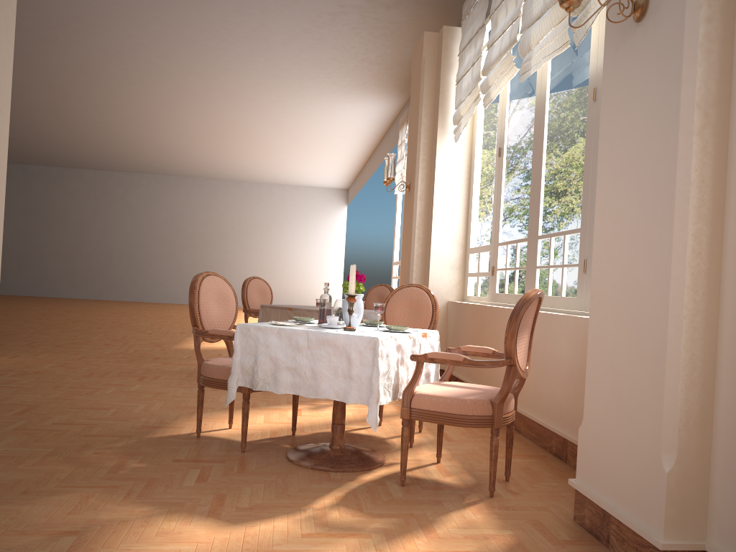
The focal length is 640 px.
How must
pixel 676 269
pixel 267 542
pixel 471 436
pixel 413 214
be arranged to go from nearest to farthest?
pixel 676 269
pixel 267 542
pixel 471 436
pixel 413 214

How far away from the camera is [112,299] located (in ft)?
64.8

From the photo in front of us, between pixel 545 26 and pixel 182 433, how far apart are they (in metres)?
3.30

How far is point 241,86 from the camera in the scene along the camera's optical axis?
1030cm

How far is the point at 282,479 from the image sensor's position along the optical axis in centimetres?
290

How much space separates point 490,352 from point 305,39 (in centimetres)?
620

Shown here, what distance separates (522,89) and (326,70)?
16.3 ft

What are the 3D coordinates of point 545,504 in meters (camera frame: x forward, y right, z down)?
(2.75, 0.76, 0.95)

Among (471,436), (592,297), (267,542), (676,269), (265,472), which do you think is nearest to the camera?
(676,269)

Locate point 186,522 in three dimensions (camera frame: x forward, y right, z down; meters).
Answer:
(2.33, -0.66, 0.87)

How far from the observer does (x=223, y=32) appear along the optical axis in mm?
8081

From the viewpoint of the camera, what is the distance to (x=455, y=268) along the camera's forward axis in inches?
243

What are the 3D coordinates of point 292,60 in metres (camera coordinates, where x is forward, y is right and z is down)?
(8.96, -1.06, -3.13)

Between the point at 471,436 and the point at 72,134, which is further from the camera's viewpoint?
the point at 72,134

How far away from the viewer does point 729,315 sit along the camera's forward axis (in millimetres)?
1958

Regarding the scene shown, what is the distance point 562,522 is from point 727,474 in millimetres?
782

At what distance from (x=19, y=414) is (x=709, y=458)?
3.70 meters

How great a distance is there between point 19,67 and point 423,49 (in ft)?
23.3

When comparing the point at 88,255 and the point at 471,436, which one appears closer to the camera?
the point at 471,436

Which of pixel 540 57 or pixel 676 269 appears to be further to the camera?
pixel 540 57

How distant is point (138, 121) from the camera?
43.0 ft

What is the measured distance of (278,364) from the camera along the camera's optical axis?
3.00 m

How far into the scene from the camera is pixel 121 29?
8.15m
